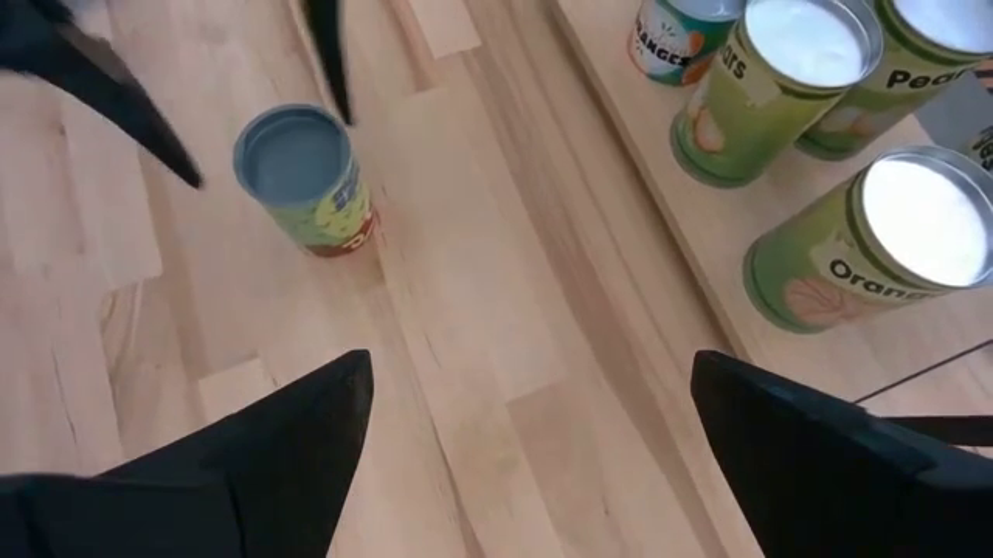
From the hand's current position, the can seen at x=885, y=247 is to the right.
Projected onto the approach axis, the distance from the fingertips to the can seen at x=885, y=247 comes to 10.4 cm.
